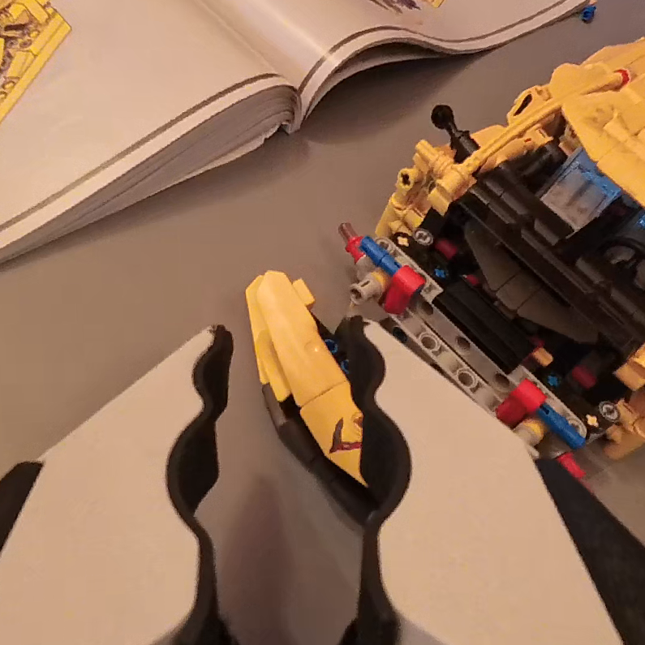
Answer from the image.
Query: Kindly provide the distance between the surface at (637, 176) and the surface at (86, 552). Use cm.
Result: Around 18.6 cm.
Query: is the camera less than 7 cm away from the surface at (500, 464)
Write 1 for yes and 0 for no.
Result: 0
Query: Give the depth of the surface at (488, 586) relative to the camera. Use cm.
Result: About 7.3 cm.
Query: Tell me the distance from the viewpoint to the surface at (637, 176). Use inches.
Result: 7.9 in from the camera.
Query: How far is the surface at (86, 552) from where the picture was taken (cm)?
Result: Roughly 7.5 cm.
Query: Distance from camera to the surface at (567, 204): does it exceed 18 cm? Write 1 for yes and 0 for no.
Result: 1
